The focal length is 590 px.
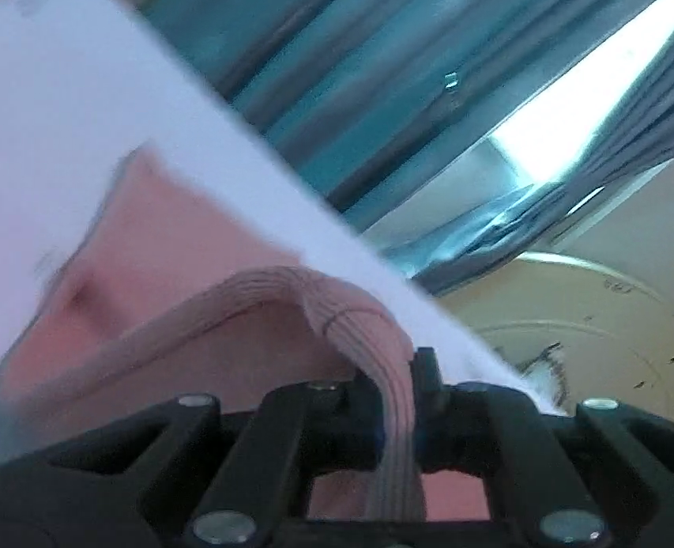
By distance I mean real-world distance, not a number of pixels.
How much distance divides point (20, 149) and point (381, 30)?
1207mm

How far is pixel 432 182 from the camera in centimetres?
144.9

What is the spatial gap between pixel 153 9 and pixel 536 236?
1165 millimetres

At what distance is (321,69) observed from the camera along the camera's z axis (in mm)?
1356

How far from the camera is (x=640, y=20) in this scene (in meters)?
1.295

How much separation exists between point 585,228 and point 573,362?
1.555 feet

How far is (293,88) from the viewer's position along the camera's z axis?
1372 millimetres

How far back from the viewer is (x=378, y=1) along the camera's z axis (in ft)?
4.129

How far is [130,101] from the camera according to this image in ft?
1.324

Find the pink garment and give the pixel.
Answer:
(224, 323)

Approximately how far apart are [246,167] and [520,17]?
1051mm

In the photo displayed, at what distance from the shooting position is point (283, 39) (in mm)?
1318

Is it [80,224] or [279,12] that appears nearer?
[80,224]

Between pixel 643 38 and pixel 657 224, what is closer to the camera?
pixel 643 38

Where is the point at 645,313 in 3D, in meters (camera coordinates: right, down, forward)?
(1.015, 0.149, 1.752)

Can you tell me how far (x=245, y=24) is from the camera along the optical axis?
1.264m

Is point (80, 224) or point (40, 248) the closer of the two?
point (40, 248)

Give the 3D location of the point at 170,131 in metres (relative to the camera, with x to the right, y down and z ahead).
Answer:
(-0.130, -0.107, 0.431)
